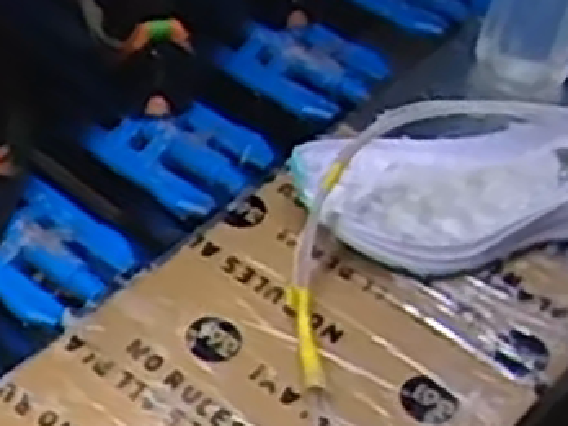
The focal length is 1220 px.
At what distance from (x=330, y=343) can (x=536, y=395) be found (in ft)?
0.42

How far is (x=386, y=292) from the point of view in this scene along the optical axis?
80.8cm

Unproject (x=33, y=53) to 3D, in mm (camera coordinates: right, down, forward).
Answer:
(-211, -135, 1018)

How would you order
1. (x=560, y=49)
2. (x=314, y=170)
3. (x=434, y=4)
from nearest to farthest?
1. (x=314, y=170)
2. (x=560, y=49)
3. (x=434, y=4)

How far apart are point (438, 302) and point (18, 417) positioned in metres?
0.28

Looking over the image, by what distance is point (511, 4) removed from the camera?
35.68 inches

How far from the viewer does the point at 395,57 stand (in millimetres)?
1043

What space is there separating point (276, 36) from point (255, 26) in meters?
0.02

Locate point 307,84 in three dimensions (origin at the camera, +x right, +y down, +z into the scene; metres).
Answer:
(0.019, -0.105, 1.003)

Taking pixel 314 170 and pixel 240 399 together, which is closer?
pixel 240 399

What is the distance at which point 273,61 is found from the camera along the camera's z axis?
3.317 ft

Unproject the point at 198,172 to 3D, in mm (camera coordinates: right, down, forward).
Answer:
(-64, -30, 907)

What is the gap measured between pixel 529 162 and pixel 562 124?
0.123 ft

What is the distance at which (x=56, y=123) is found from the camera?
94.6 cm

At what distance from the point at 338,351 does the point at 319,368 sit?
0.03 meters

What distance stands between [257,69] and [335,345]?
0.32 meters

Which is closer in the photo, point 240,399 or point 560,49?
point 240,399

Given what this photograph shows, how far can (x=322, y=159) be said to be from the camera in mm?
813

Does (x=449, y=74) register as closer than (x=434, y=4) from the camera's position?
Yes

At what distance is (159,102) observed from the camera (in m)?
0.94

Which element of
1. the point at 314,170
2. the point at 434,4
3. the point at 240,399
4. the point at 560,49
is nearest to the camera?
the point at 240,399

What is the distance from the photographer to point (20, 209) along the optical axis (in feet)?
2.89

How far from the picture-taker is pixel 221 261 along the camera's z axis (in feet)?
2.65
